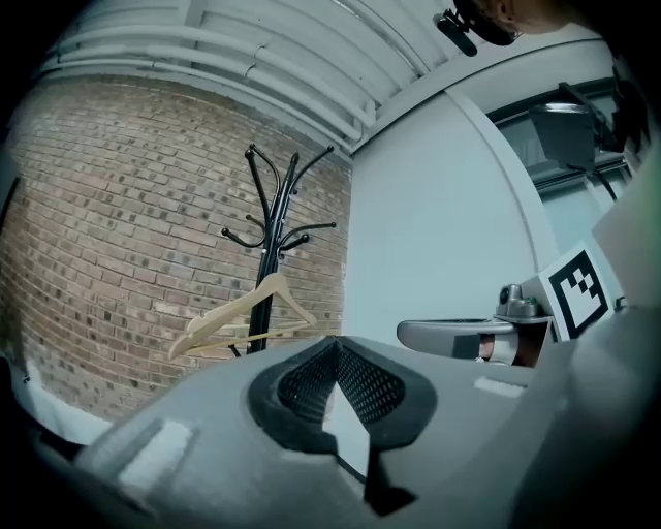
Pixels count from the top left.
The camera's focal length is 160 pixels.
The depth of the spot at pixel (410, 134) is 0.865 m.
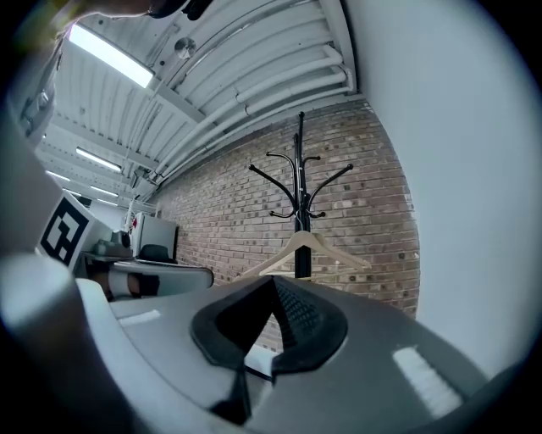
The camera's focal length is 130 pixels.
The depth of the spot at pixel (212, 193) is 1.410 m.
